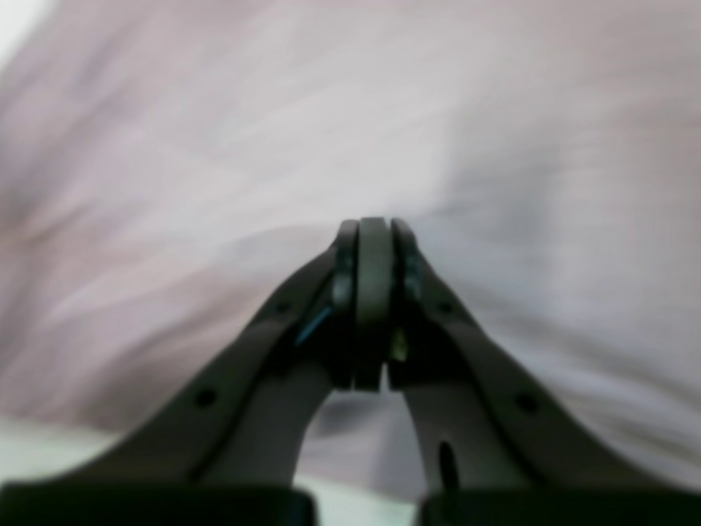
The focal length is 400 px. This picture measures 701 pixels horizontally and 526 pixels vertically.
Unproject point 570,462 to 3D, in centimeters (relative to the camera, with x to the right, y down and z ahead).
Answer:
(3.0, 2.7, 5.1)

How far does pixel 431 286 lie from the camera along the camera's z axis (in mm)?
92

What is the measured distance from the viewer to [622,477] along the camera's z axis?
49 mm

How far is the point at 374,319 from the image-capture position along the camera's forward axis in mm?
93

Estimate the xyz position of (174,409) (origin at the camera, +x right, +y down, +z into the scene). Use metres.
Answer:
(-0.026, 0.022, 0.061)

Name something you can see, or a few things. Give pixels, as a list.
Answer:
- blurred T-shirt (556, 147)

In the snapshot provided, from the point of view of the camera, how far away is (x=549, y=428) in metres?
0.057

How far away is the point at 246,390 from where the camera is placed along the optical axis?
0.065 meters

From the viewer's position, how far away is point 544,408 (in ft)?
0.198

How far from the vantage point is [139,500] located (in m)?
0.040

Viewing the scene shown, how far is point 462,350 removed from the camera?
0.072m
